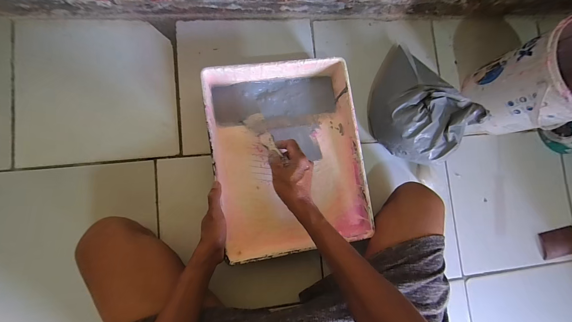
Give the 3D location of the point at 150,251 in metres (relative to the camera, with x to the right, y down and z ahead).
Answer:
(-0.211, 0.140, 0.384)

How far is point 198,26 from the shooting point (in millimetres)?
539

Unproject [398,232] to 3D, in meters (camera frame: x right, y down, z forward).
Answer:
(0.196, 0.124, 0.432)

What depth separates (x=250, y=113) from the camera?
0.512 meters

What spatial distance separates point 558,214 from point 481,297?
0.937 ft

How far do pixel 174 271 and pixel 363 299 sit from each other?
0.942 feet

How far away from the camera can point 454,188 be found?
0.579 meters

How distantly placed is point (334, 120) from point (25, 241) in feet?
2.271

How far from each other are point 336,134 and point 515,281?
59.0cm

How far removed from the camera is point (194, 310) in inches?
13.68

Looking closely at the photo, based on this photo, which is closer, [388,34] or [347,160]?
[347,160]

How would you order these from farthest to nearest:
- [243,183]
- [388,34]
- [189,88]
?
1. [388,34]
2. [189,88]
3. [243,183]

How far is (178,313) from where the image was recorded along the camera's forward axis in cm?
32.9

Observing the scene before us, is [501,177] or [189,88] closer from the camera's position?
[189,88]

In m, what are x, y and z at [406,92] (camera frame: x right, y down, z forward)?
(0.247, -0.140, 0.505)

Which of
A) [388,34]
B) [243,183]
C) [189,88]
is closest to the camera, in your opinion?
[243,183]

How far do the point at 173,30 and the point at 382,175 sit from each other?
1.817ft

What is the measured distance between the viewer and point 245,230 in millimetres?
457

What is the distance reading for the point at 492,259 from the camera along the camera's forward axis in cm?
58.3

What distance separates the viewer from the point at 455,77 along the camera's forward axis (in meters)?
0.613

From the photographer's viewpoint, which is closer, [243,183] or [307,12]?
[243,183]

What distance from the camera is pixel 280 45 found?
56.7 centimetres

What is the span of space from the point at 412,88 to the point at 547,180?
47.6 cm
